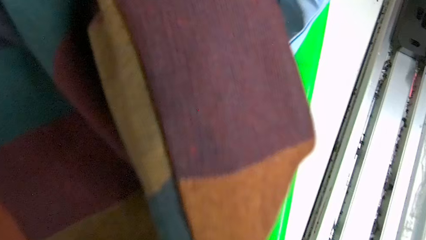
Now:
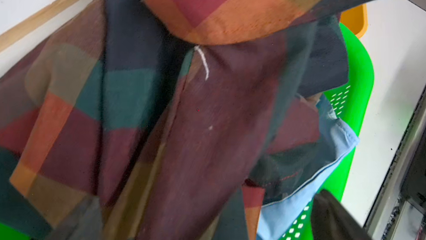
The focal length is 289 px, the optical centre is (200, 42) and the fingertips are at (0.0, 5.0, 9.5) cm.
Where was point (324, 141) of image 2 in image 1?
[289, 8]
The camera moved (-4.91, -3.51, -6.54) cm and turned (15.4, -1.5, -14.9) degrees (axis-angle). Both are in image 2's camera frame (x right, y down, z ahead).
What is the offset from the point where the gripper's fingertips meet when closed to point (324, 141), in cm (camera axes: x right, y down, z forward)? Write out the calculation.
Same point in image 1: (289, 8)
Lens distortion: small
Corrected for the turn = (289, 8) rotated by (-15.4, 1.5, 14.9) degrees = (294, 111)
Shift in x = 294 - 324 = -30 px
Pixels from centre = 294 - 200 = 94 px
Depth = (focal length * move right - pixels from centre * move ahead) / shift = (289 * (-4.91) - 94 * (-6.54)) / (-30) = (-1418.99 - (-614.76)) / (-30) = -804.23 / (-30) = 26.8 cm
Right of the camera ≈ 11.5 cm
Down from the camera ≈ 8.6 cm
Offset = (right, down, depth) - fingertips = (11.5, 8.6, 26.8) - (0.0, 5.0, 9.5) = (11.5, 3.6, 17.3) cm
If I closed now, would that point be between the fingertips? no
